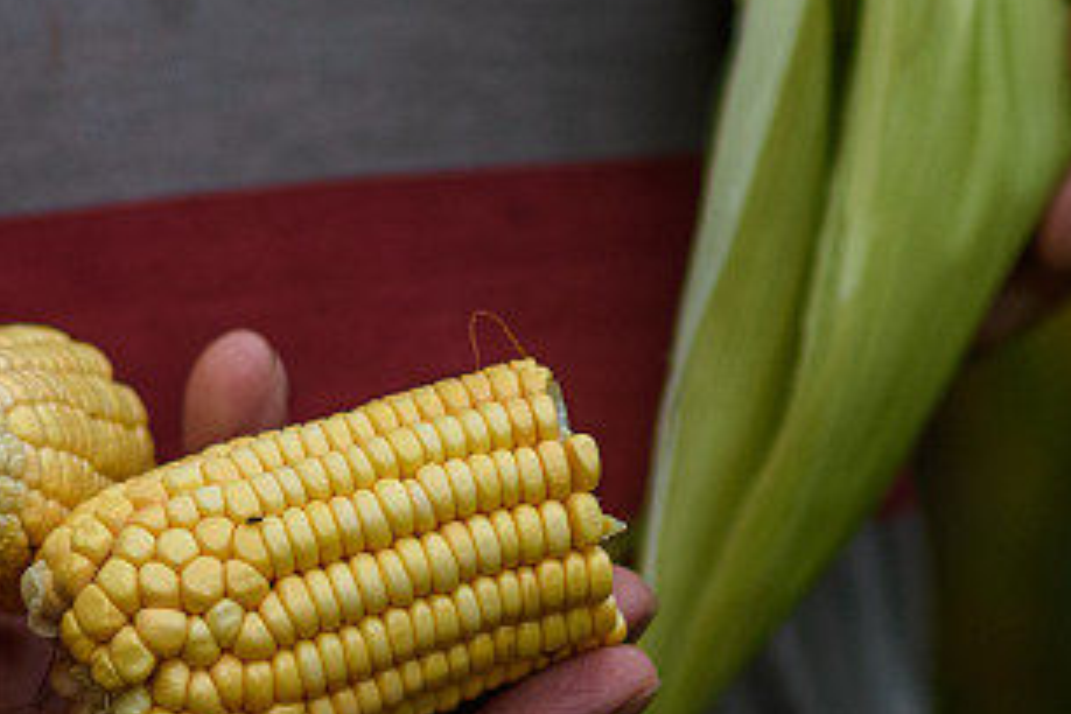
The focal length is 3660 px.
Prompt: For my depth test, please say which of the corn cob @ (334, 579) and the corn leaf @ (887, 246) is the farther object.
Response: the corn leaf

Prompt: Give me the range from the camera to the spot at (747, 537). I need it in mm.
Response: 730 mm

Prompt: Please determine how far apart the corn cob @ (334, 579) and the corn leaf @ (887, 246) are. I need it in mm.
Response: 164 mm

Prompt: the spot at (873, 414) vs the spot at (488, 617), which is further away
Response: the spot at (873, 414)

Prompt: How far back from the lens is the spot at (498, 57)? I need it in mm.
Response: 750 mm

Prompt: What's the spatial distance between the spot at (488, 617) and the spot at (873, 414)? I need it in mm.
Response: 137 mm

